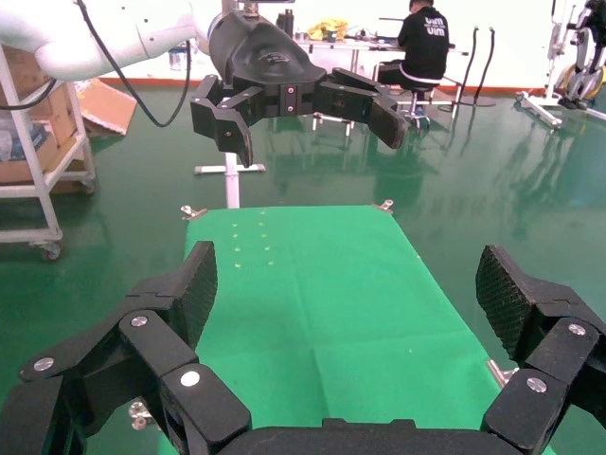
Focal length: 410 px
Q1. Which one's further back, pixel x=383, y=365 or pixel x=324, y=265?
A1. pixel x=324, y=265

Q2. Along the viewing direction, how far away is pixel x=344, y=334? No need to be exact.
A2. 81 cm

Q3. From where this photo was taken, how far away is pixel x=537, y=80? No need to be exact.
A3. 462 cm

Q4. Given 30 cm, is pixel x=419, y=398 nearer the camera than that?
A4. no

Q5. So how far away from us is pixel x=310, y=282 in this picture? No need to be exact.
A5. 94 cm

